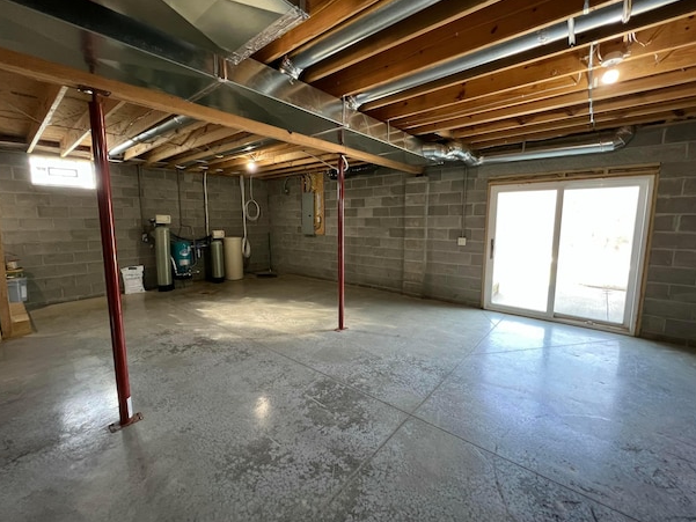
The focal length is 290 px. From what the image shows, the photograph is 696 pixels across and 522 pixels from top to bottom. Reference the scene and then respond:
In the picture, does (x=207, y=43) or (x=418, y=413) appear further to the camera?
(x=418, y=413)

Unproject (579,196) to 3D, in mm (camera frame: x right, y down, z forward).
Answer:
(3349, -948, 4289)

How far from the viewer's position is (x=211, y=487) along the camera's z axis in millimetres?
1376

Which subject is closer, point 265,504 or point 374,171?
point 265,504

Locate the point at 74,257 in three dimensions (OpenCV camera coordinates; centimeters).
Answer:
(-426, -6, 447)

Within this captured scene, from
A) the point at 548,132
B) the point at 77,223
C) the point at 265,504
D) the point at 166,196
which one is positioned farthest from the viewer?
the point at 166,196

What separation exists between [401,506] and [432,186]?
13.1 ft

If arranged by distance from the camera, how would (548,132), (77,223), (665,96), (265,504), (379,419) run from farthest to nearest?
(77,223), (548,132), (665,96), (379,419), (265,504)

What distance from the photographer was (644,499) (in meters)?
1.37

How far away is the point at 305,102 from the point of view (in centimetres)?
204

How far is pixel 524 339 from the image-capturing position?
3.15 metres

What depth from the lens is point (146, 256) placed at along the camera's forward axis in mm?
5324

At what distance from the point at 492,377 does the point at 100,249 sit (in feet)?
19.0

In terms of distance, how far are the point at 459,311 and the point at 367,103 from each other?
9.57ft

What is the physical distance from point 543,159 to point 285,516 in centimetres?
414

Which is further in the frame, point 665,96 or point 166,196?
point 166,196

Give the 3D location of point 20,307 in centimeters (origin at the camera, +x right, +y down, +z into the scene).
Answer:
(-407, 57, 356)

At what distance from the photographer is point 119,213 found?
4911 millimetres

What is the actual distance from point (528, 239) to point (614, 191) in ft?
4.24

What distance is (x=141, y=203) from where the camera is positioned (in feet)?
16.9

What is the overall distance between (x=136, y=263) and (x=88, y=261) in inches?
27.1

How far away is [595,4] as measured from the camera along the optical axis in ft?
4.34

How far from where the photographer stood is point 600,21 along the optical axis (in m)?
1.41
